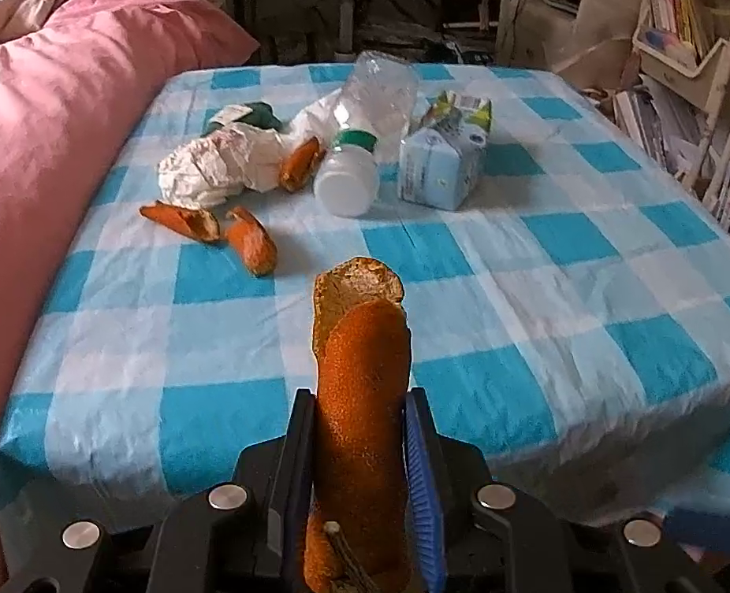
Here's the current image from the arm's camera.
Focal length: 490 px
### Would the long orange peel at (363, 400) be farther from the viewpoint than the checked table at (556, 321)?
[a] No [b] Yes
a

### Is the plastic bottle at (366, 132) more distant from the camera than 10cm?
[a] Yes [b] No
a

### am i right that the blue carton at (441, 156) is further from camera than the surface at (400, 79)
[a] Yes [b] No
b

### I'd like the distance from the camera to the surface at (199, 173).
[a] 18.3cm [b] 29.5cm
b

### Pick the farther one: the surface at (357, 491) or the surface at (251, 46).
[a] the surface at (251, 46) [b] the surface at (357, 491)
a

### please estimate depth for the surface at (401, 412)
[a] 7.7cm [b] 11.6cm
b

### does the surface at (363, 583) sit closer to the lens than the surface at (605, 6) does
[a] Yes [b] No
a

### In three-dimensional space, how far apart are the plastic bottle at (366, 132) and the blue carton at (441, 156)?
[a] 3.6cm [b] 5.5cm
b

